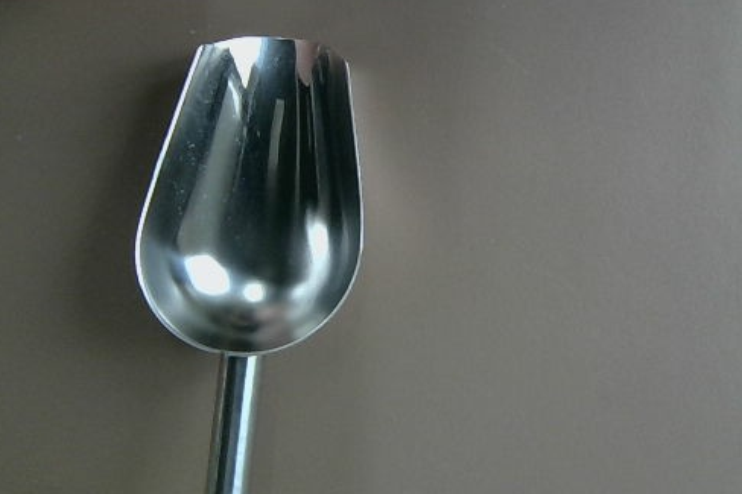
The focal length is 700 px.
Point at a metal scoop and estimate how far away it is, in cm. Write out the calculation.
Pixel: (250, 233)
Endpoints: (137, 269), (322, 322)
Span in the image = √((322 - 137)² + (322 - 269)²) = 192 px
True span ≈ 8.4 cm
Distance from the camera = focal length × true span / span in the image = 700 × 8.4 / 192 = 30.6 cm
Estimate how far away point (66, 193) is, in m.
0.35
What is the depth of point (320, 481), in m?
0.35
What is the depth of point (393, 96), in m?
0.35
